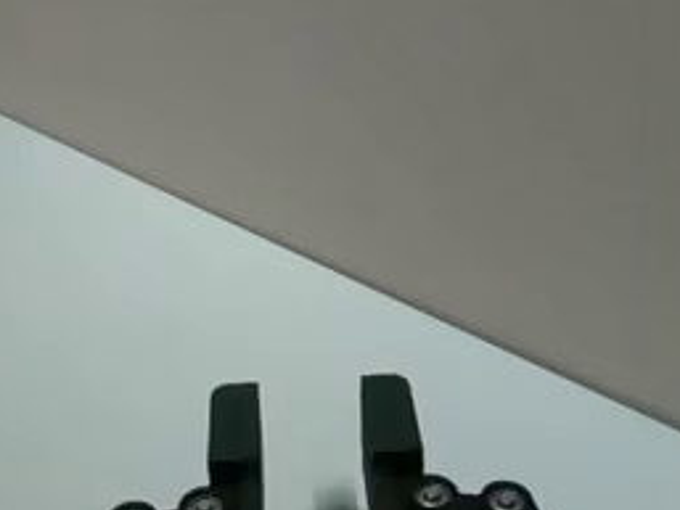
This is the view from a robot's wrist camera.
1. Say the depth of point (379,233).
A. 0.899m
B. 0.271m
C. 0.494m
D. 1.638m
C
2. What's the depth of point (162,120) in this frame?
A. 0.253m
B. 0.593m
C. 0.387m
B
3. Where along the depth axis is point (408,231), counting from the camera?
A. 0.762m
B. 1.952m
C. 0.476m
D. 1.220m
C
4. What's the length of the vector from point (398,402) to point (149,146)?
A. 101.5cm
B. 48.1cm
B
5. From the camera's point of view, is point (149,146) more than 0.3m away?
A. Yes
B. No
A
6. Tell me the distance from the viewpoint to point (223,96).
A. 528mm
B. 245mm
A
